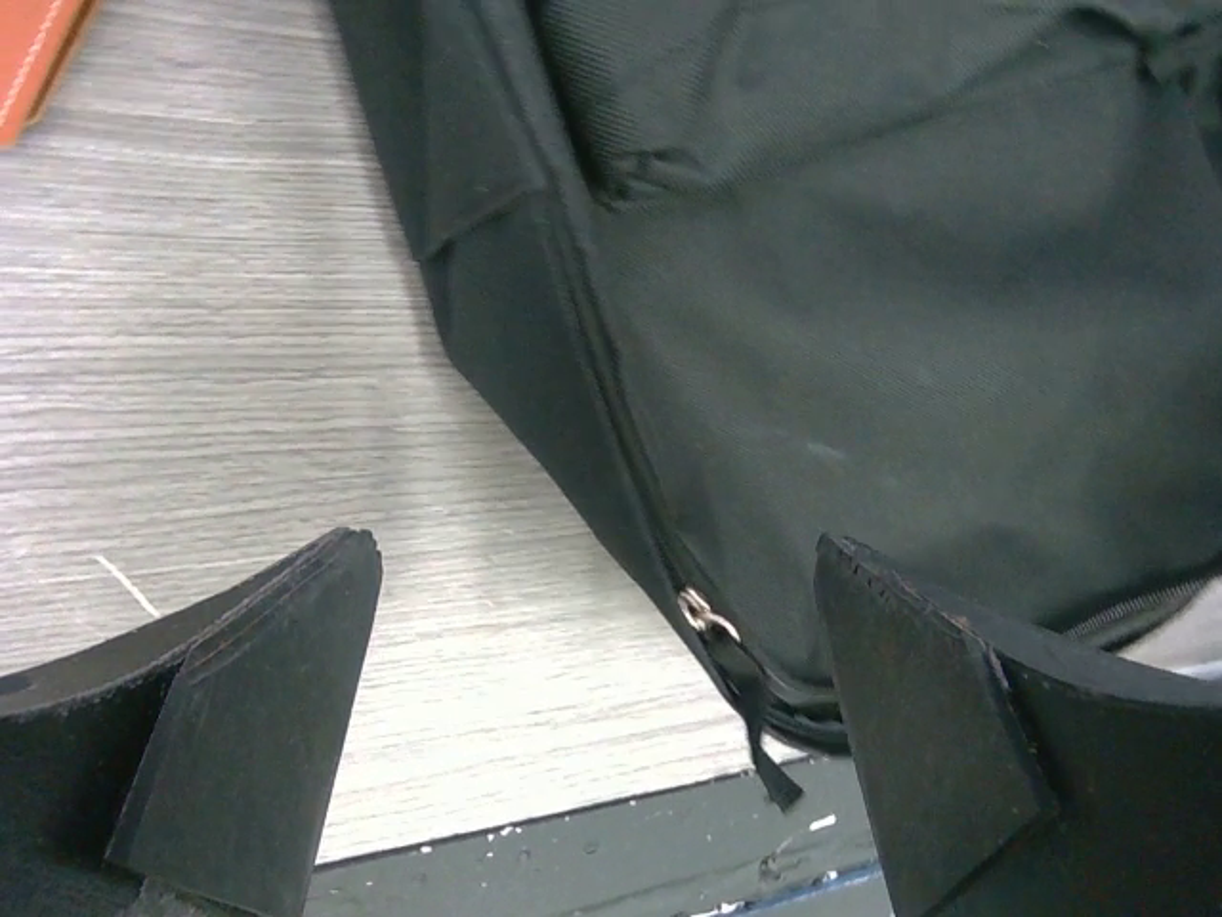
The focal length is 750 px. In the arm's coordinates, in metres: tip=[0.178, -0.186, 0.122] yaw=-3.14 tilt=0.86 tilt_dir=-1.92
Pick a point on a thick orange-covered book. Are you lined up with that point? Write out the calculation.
Thick orange-covered book: at (44, 39)
Where the gripper would land, going straight down: (477, 492)
Offset right in the picture: about -0.111 m
Offset up in the picture: about 0.120 m
Picture right, in the arm's axes = (cos(yaw), sin(yaw)) = (cos(-3.14), sin(-3.14)) = (-1.000, -0.002)
Picture up, in the arm's axes = (-sin(yaw), cos(yaw)) = (0.002, -1.000)
Move = offset right * picture right + offset up * picture up = -0.111 * (-1.000, -0.002) + 0.120 * (0.002, -1.000) = (0.111, -0.120) m
Goal = tip + move = (0.178, -0.186) + (0.111, -0.120) = (0.289, -0.306) m
Distance to move = sqrt(0.111^2 + (-0.120)^2) = 0.163 m
Lined up (within 0.02 m)? 0.163 >= 0.02, so no
